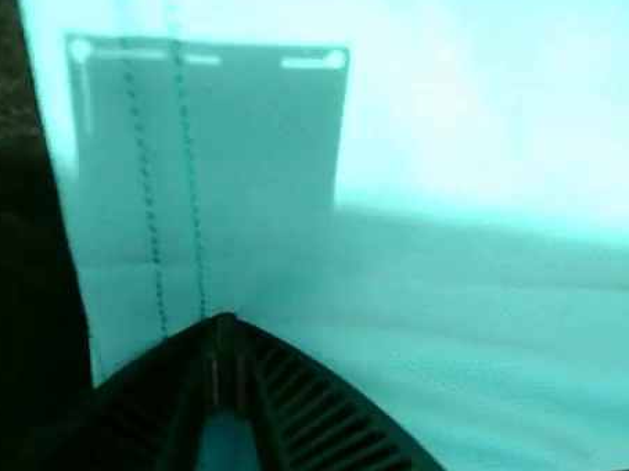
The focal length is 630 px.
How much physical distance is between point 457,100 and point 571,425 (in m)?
0.089

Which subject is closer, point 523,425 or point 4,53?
point 4,53

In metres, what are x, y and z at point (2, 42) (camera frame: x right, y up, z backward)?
(-0.052, 0.032, -0.104)

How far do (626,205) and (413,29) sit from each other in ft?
0.202

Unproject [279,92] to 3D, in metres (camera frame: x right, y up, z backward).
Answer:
(-0.006, 0.026, -0.115)

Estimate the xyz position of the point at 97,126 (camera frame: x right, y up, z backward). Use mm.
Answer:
(-39, 19, -112)

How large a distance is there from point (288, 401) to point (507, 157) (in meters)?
0.066

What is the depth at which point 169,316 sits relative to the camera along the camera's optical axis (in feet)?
0.422

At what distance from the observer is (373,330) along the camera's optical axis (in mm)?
139

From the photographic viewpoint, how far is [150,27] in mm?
107

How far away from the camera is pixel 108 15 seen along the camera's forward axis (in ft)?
0.344

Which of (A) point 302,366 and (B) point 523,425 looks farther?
(B) point 523,425

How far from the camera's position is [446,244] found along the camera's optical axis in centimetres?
13.4

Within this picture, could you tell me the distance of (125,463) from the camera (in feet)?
0.284

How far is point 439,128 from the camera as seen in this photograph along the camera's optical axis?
0.407 ft

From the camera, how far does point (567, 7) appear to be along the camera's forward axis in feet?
0.391

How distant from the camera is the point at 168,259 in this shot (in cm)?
12.4

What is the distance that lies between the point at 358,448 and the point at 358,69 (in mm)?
66
